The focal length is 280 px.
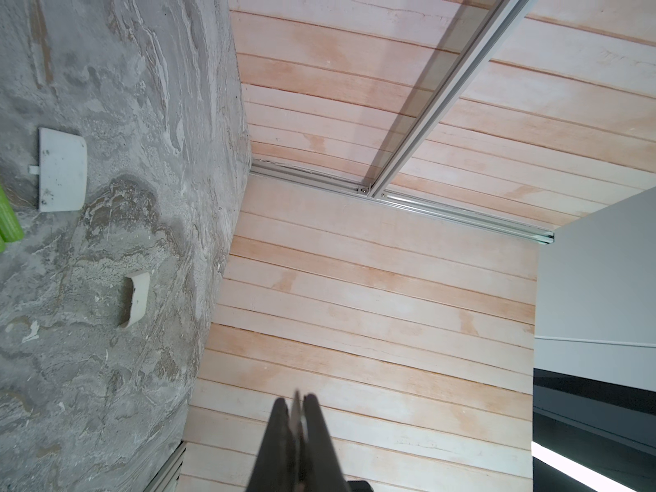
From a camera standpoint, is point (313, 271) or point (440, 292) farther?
point (440, 292)

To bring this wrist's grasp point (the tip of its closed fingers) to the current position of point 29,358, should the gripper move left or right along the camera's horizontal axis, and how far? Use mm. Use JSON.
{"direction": "left", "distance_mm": 195}

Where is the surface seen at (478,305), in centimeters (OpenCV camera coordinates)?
(44.5, 17.1, 89.6)

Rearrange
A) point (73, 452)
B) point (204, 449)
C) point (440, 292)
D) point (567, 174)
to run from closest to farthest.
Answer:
point (73, 452)
point (204, 449)
point (567, 174)
point (440, 292)

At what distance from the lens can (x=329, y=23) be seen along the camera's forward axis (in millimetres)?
446

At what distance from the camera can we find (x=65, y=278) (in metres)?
0.185

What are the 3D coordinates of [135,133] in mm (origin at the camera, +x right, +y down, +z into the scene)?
(-179, -98, 237)

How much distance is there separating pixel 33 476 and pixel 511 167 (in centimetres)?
92.0

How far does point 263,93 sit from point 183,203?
33.1 cm

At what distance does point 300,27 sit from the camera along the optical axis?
1.491ft

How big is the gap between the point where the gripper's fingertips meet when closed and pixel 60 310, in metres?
0.214

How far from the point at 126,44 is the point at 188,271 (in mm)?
310

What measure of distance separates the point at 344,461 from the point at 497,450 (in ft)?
1.423

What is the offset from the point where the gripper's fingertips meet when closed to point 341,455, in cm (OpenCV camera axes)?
(4.3, 46.0, 62.5)

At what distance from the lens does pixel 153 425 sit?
1.344ft

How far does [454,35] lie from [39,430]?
0.657 meters

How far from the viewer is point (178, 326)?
438 millimetres

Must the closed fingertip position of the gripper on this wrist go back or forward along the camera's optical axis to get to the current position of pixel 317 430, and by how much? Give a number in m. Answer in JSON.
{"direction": "back", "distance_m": 0.017}

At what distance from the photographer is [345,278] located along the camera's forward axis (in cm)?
82.4

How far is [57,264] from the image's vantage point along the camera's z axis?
0.176 meters

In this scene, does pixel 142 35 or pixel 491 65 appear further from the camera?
pixel 491 65

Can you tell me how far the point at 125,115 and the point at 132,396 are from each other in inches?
12.28

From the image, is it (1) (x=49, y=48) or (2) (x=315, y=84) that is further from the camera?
(2) (x=315, y=84)

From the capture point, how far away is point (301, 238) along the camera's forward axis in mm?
819

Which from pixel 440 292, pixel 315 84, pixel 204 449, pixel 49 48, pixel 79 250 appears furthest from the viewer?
pixel 440 292

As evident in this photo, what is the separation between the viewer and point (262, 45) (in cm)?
48.3

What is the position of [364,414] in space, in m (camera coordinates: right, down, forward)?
(0.092, 0.428, 0.752)
